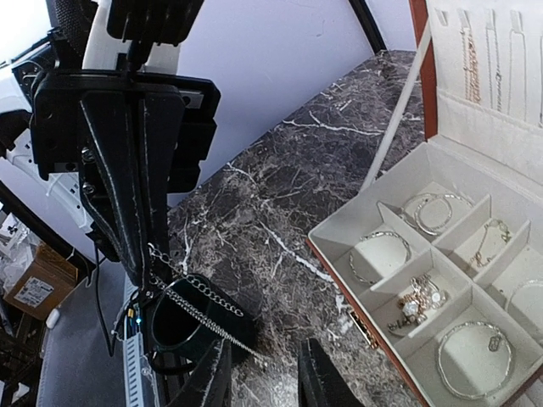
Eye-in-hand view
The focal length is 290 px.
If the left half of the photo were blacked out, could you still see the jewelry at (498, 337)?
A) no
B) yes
B
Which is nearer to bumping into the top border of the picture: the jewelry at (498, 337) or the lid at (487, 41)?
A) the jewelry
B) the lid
B
